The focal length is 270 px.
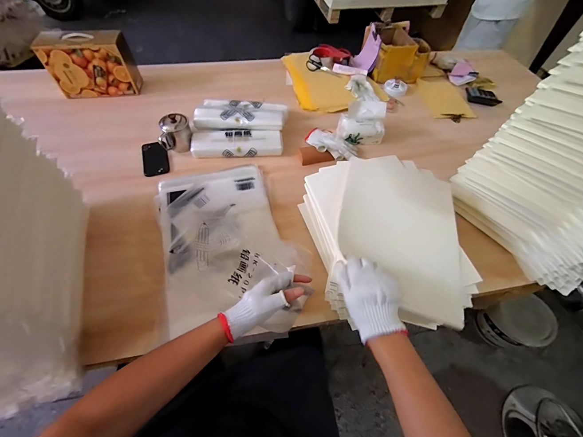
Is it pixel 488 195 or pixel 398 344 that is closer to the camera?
pixel 398 344

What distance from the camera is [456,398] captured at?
121.0 centimetres

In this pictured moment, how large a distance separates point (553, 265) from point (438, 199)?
0.310m

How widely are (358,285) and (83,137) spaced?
1021 mm

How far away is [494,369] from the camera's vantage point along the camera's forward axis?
1.227 m

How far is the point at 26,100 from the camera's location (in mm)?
934

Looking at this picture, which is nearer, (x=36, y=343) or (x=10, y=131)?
(x=36, y=343)

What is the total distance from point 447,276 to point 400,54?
913 millimetres

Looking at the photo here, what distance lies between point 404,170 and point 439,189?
0.306 feet

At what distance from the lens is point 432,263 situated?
54.9cm

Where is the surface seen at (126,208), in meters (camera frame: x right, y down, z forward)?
(-0.457, -0.026, 0.737)

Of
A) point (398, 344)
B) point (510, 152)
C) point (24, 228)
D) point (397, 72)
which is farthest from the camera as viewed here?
point (397, 72)

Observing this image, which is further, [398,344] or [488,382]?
[488,382]

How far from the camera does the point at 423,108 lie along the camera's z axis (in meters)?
1.064

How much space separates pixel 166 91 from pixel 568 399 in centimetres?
222.7

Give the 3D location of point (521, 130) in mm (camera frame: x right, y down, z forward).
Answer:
(496, -189, 574)

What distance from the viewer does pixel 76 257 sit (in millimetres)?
564

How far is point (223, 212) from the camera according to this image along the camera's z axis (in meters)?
0.703

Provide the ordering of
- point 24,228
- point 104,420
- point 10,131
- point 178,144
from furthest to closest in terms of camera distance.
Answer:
point 178,144, point 10,131, point 24,228, point 104,420

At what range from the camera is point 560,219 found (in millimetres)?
594

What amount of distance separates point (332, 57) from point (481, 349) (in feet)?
4.908

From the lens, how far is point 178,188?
30.07 inches

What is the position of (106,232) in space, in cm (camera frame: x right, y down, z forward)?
(-48.4, 3.6, 69.5)
